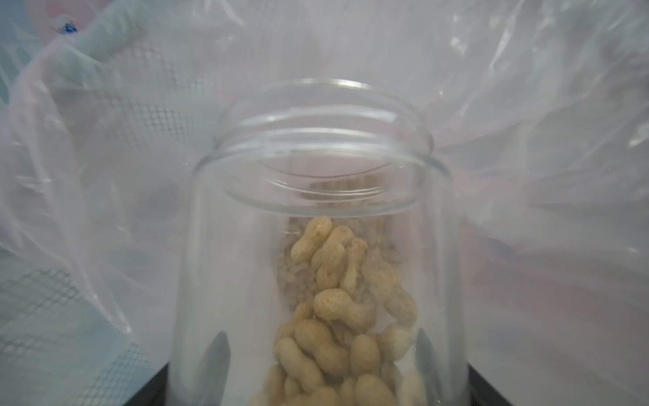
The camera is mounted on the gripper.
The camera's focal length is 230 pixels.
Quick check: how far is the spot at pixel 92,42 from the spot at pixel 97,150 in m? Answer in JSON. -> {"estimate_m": 0.037}
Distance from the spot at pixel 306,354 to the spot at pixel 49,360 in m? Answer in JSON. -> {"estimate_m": 0.110}
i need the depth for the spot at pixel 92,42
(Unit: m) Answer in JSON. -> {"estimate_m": 0.080}
